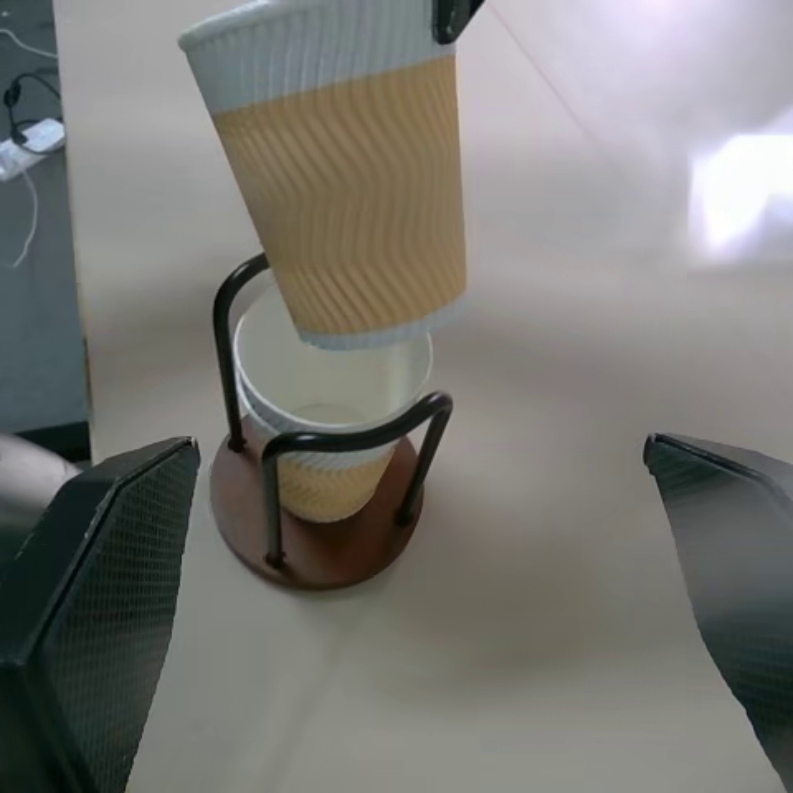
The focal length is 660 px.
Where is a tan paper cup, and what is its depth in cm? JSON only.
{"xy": [331, 98], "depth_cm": 15.3}
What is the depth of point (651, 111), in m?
0.543
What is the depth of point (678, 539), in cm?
9.4
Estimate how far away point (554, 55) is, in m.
0.581
